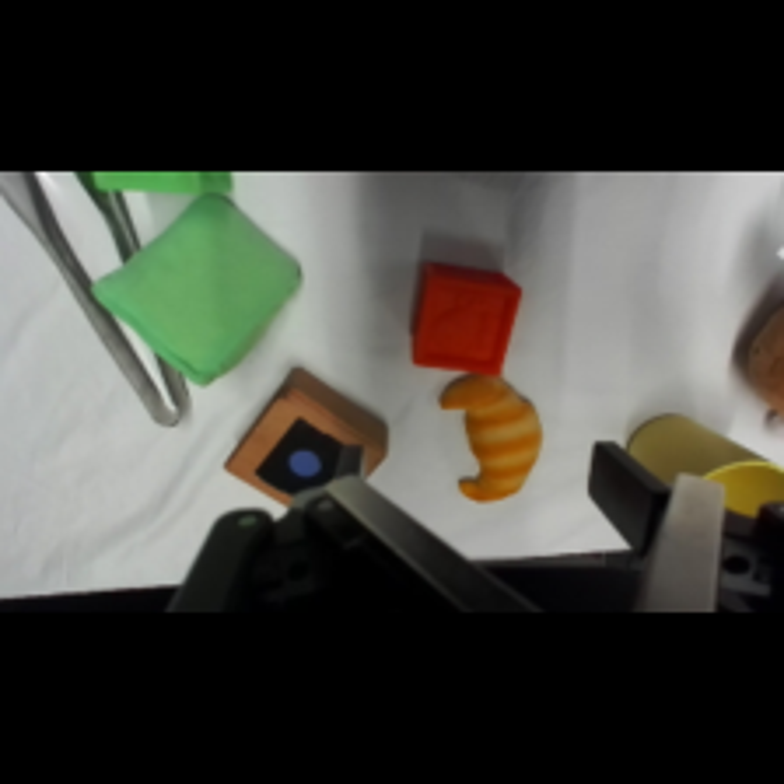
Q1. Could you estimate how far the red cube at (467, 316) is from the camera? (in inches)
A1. 10.1

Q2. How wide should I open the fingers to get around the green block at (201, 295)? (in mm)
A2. 98

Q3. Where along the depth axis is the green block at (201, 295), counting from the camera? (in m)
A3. 0.253

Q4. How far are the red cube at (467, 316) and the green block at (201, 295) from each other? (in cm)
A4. 16.0

